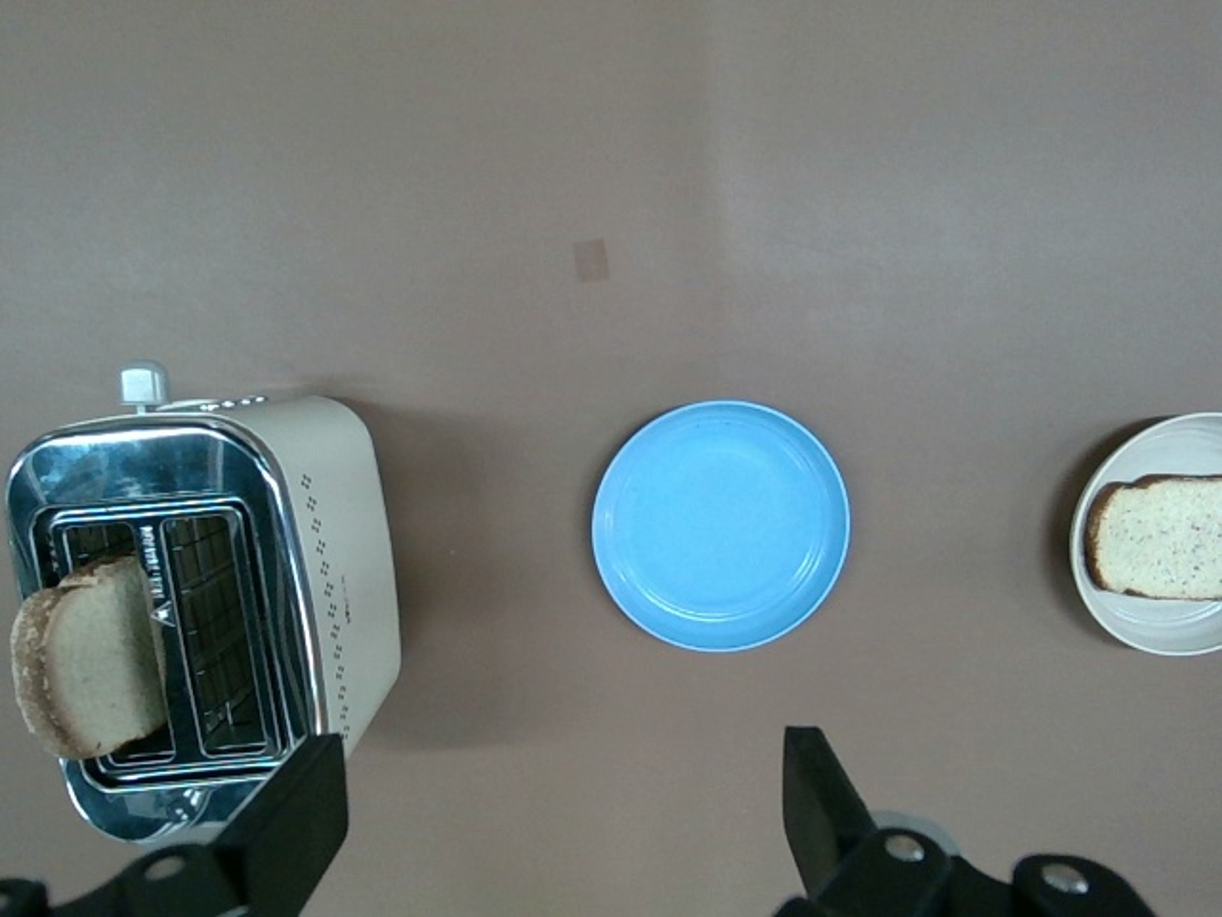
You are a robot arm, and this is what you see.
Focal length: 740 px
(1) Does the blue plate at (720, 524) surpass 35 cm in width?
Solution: Nope.
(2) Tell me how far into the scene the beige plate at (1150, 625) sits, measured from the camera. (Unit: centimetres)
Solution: 60.1 cm.
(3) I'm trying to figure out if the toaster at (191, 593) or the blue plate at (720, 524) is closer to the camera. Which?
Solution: The toaster.
